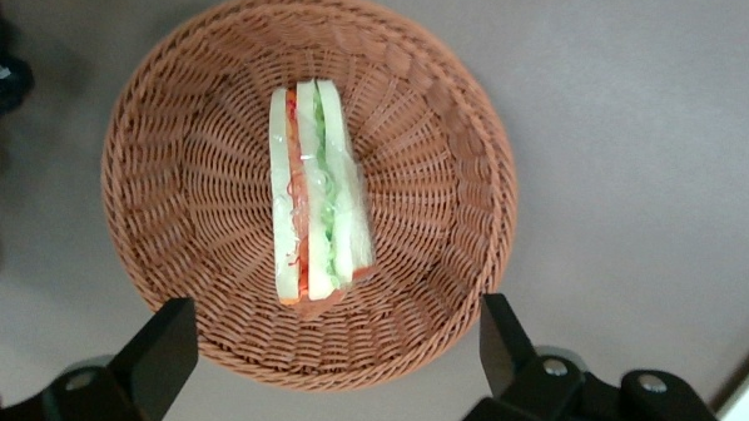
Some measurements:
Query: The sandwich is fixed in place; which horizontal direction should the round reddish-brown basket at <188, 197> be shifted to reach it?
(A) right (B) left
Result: A
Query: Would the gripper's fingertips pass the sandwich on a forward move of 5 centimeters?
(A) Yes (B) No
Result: B
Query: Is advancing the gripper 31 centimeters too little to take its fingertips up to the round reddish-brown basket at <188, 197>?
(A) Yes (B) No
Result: B
